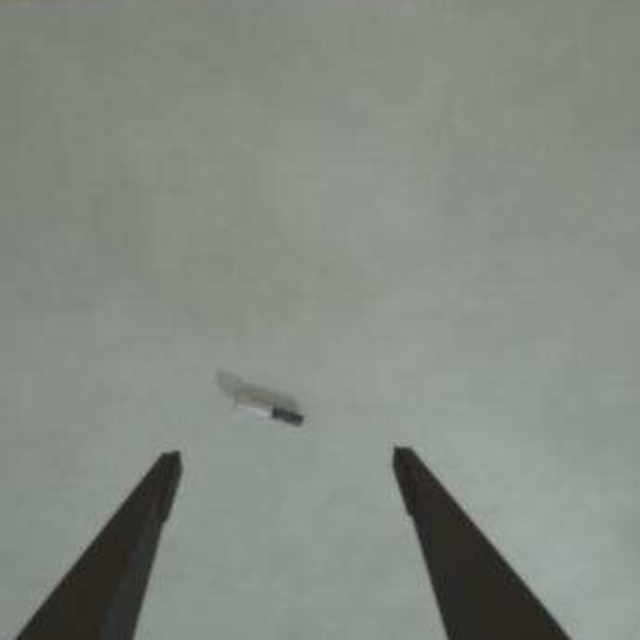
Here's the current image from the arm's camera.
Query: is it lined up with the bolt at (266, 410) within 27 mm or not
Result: no
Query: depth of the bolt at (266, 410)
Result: Along the camera's viewing axis, the bolt at (266, 410) is 257 mm out.
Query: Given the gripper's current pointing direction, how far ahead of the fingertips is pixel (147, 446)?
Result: Measured along the approach axis, the fingertips are short of pixel (147, 446) by 112 mm.
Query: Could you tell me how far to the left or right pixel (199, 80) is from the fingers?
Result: I need to move sideways to line up with pixel (199, 80), and the move is 38 mm to the left.
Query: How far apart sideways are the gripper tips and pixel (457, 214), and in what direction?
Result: The left-right offset of pixel (457, 214) with respect to the end effector is 88 mm to the right.
